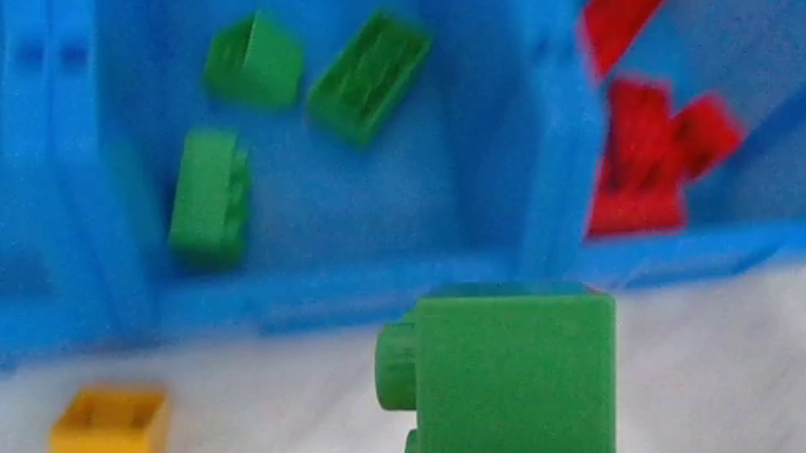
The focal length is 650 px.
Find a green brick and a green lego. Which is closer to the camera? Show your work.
Green brick: at (209, 218), depth ~ 25.4 cm
Green lego: at (354, 98), depth ~ 30.6 cm
Depths: 25.4 < 30.6
Closer: green brick
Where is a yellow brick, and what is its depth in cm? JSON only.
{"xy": [110, 437], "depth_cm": 22.4}
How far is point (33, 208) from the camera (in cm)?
18.1
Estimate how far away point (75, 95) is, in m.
0.178
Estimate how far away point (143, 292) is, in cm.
20.8
